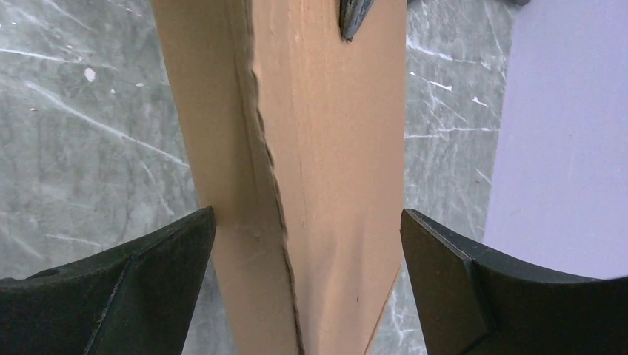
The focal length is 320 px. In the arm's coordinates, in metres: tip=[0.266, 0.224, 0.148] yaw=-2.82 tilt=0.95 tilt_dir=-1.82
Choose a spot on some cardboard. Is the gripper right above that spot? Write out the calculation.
Cardboard: at (289, 94)
Where the gripper would land: (307, 216)
Offset right in the picture ≈ -0.019 m
Offset up in the picture ≈ 0.052 m
Picture right, in the arm's axes = (cos(yaw), sin(yaw)) = (cos(-2.82), sin(-2.82)) = (-0.949, -0.316)
Picture up, in the arm's axes = (-sin(yaw), cos(yaw)) = (0.316, -0.949)
Move = offset right × picture right + offset up × picture up = -0.019 × (-0.949, -0.316) + 0.052 × (0.316, -0.949) = (0.034, -0.043) m
Goal = tip + move = (0.266, 0.224) + (0.034, -0.043) = (0.300, 0.181) m
Distance to move = √(0.034² + (-0.043)²) = 0.055 m
Lined up (within 0.02 m)? 0.055 ≥ 0.02, so no
